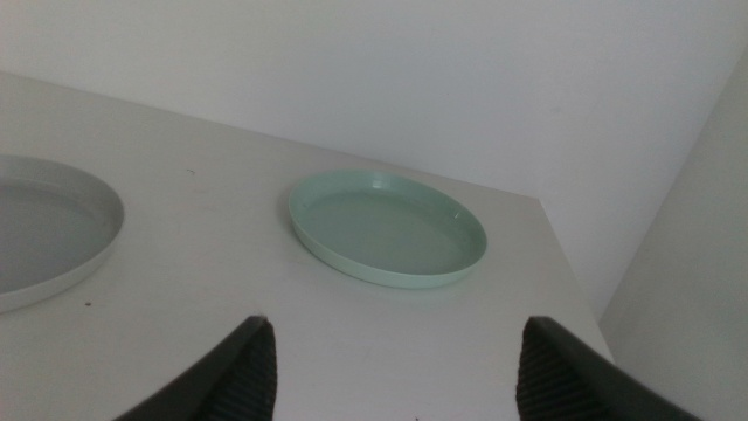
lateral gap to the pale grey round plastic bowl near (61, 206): left by 0.253 m
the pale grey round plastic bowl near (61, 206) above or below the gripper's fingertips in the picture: above
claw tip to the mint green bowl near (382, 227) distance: 0.390 m
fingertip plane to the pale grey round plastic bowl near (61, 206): 0.291 m
